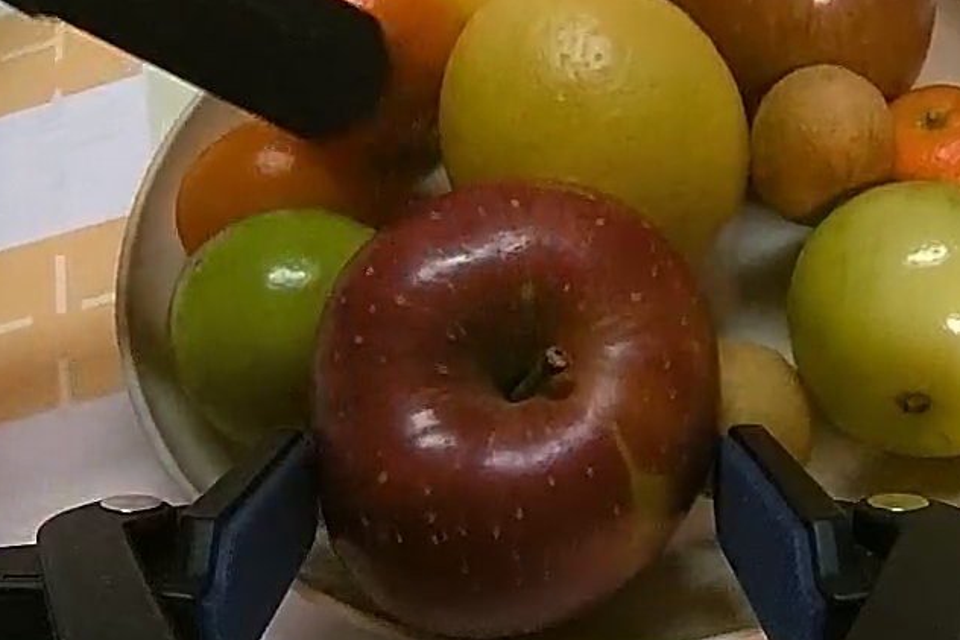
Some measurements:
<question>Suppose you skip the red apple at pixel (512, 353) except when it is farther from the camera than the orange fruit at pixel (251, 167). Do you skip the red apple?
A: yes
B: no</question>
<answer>A</answer>
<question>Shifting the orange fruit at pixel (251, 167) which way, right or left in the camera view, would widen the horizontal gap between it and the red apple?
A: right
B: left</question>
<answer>B</answer>
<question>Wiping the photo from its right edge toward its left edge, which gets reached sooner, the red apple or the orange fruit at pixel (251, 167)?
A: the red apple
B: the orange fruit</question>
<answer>A</answer>
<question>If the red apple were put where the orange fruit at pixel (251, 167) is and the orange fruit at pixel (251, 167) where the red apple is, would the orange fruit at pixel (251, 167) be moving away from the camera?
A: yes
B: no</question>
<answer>B</answer>
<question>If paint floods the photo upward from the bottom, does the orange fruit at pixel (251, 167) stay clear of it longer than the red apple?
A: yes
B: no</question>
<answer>A</answer>
